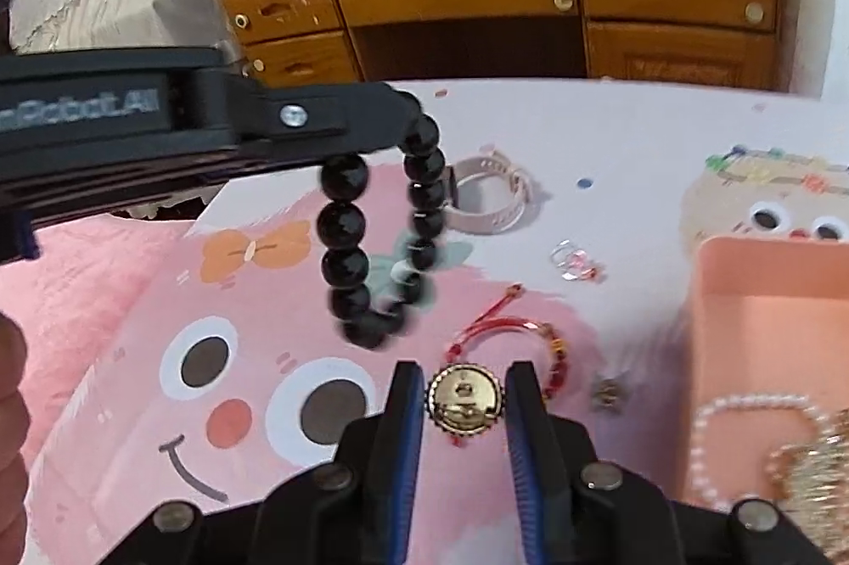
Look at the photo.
In the picture, would the peach box near (825, 321) be moved right or left to get to the round gold pendant?
(A) right
(B) left
B
With an aperture of 4 centimeters, is the gripper too narrow for the round gold pendant?
(A) Yes
(B) No
B
Would getting the peach box near (825, 321) to the round gold pendant involve moving it closer to the camera or farther from the camera?
(A) closer
(B) farther
A
